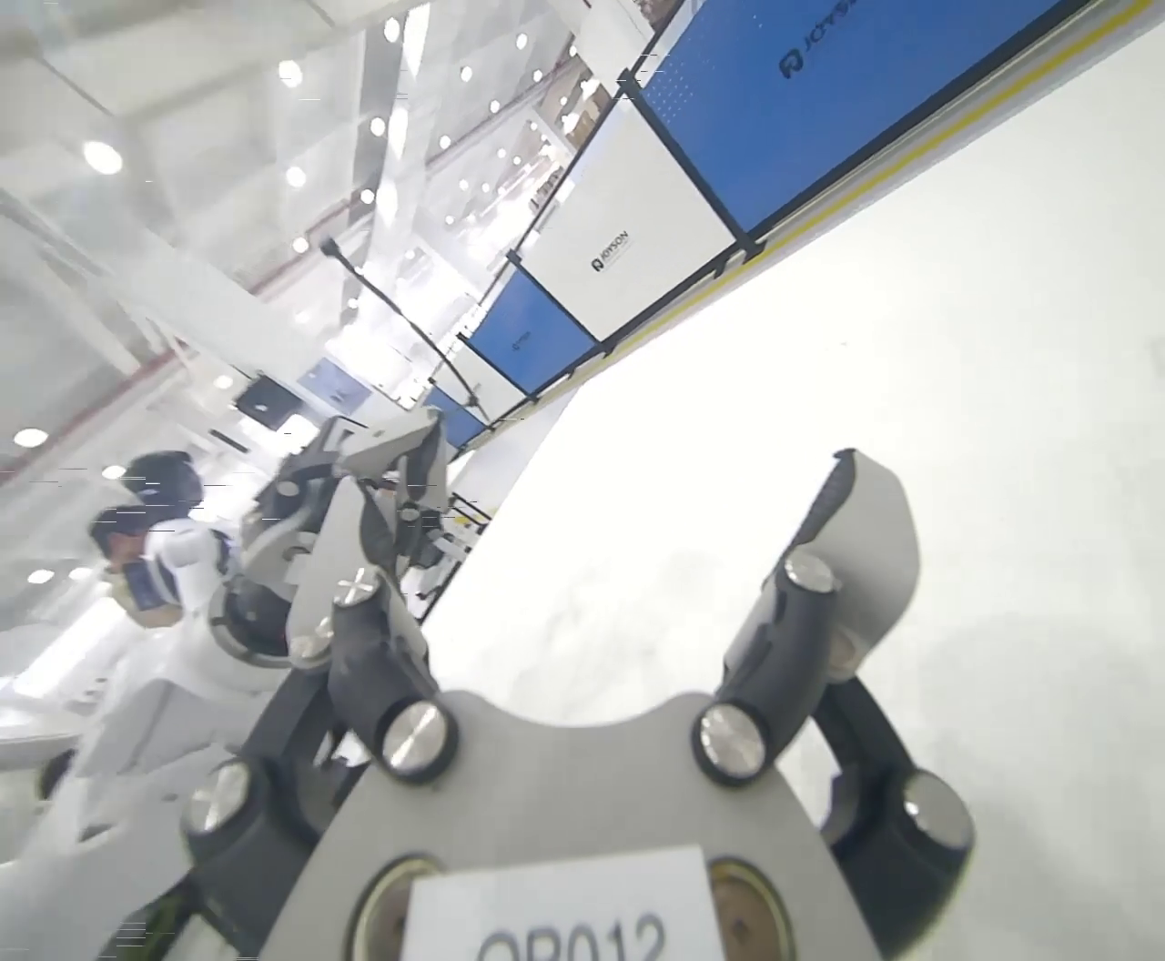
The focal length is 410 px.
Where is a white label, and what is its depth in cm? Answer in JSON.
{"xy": [629, 905], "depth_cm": 4.5}
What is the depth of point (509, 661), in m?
0.39
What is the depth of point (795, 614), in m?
0.07
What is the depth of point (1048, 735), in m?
0.12
